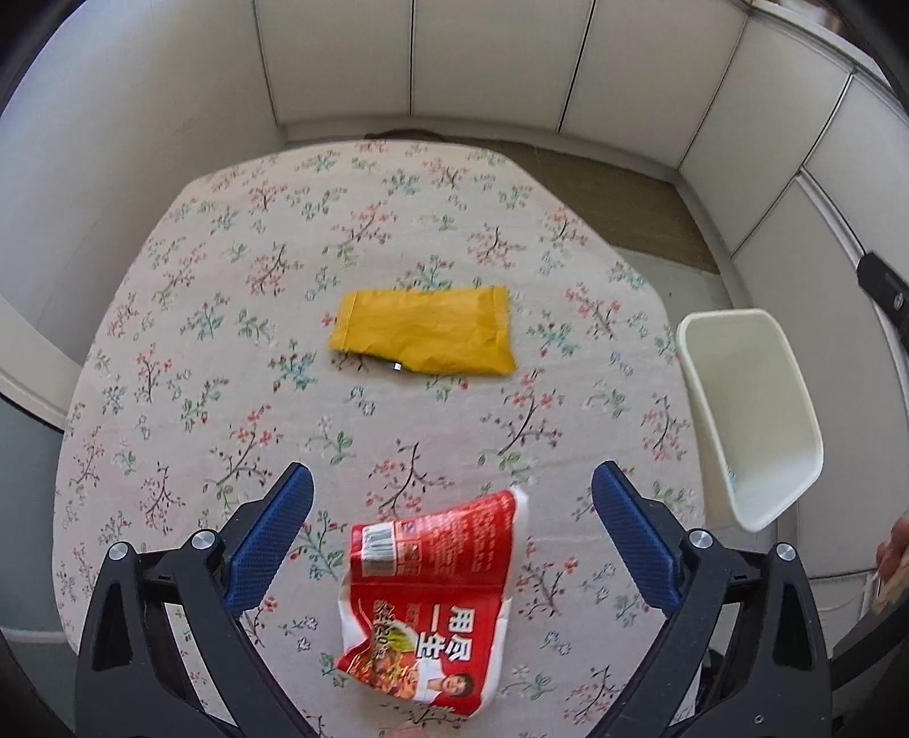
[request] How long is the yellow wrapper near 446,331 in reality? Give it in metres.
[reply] 0.133 m
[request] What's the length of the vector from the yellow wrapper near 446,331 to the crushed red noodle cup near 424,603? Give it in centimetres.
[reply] 17.9 cm
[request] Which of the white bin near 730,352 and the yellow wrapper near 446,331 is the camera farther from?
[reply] the white bin
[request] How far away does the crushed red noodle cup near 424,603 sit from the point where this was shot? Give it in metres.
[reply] 0.149 m
